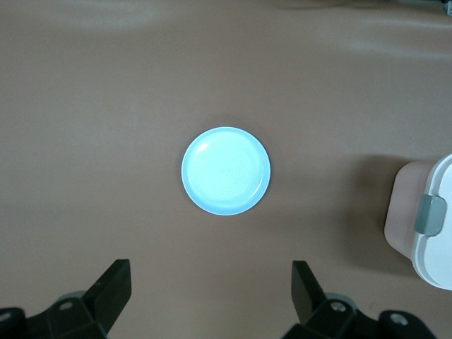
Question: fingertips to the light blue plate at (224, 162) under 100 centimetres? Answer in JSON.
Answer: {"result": true}

